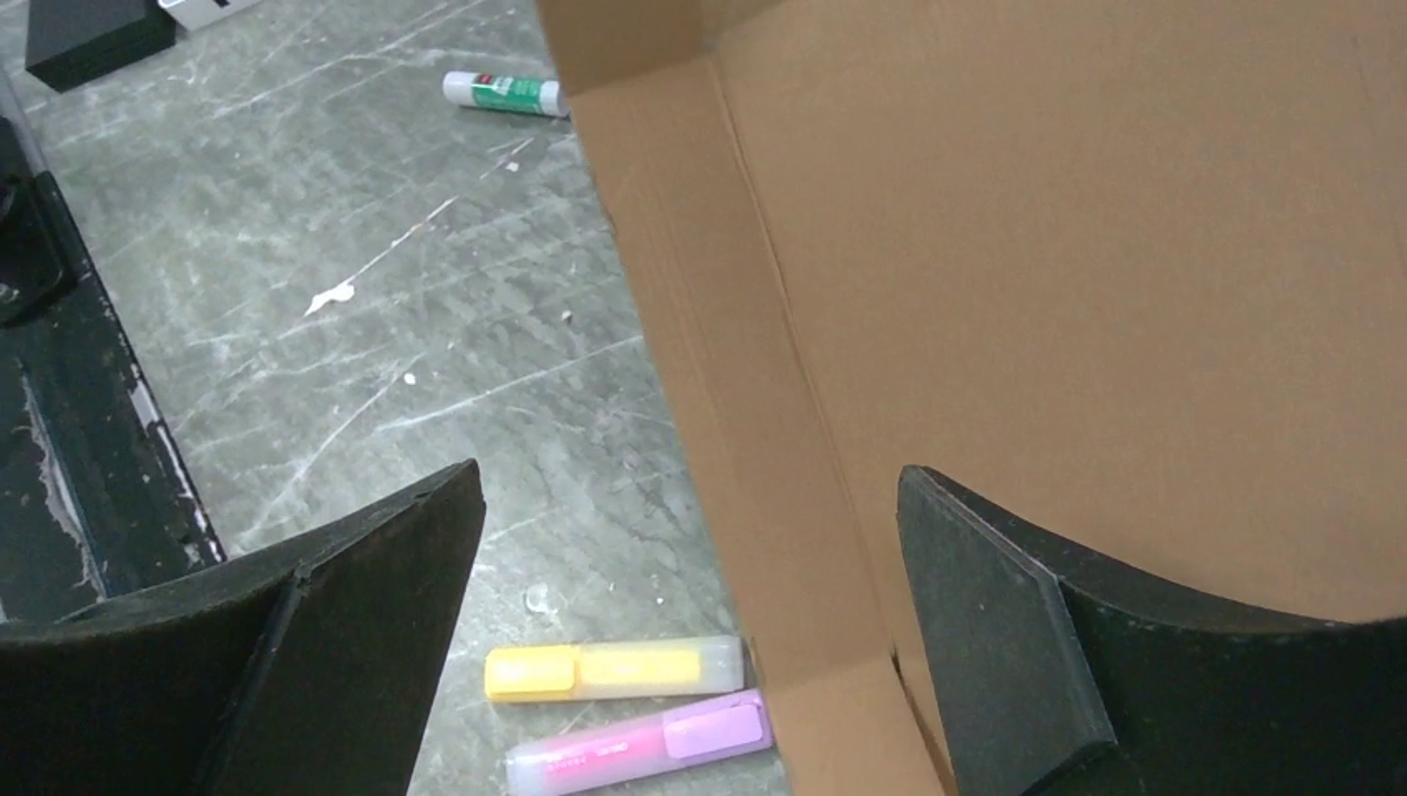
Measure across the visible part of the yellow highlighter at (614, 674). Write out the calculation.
Real size ≈ 2.3 cm
Edge pixels: (613, 643), (615, 698)
Size in pixels = √((615 - 613)² + (698 - 643)²) = 55 px
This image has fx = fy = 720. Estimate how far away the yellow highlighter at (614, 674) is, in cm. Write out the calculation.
Depth = focal length · real size / size in pixels = 720 · 2.3 / 55 = 30.1 cm
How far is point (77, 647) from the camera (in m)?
0.06
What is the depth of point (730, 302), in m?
0.28
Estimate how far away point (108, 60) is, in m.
0.53
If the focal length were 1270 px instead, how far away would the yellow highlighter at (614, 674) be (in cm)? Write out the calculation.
Depth = focal length · real size / size in pixels = 1270 · 2.3 / 55 = 53.1 cm
